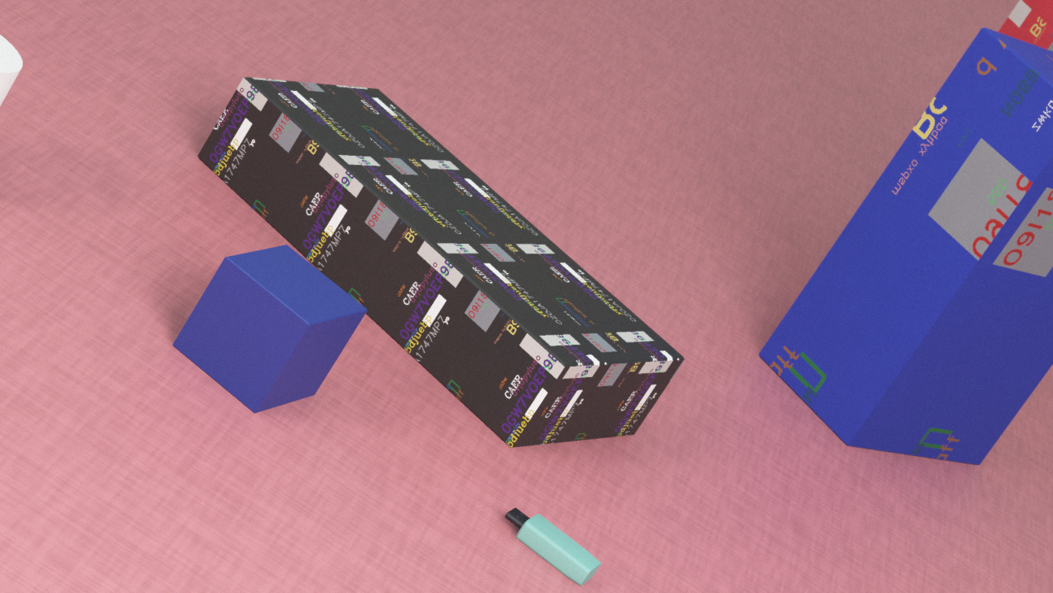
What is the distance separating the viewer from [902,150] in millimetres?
1195

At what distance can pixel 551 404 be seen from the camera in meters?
1.00

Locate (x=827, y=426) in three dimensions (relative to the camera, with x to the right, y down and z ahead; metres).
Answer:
(0.125, 0.054, 1.204)

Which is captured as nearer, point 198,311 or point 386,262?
point 198,311

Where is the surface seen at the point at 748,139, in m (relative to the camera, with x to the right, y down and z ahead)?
(0.117, -0.083, 1.524)

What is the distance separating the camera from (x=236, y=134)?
1.06 meters

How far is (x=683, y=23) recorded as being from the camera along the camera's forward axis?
1663 mm

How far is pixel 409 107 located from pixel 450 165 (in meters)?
0.16

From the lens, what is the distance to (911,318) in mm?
1182

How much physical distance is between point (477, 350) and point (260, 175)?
0.369 ft

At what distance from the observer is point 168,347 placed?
919 mm

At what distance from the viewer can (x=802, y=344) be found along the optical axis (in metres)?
1.22

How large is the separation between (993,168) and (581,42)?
38.6 centimetres

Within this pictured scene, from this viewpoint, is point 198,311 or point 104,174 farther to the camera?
point 104,174

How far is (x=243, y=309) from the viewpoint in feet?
2.98

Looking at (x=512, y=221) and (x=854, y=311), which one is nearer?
(x=512, y=221)

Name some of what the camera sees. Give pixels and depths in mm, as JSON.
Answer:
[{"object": "box", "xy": [441, 262], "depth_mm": 1015}, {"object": "plug", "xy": [554, 546], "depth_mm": 936}]

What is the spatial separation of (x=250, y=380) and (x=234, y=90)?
26.8 cm
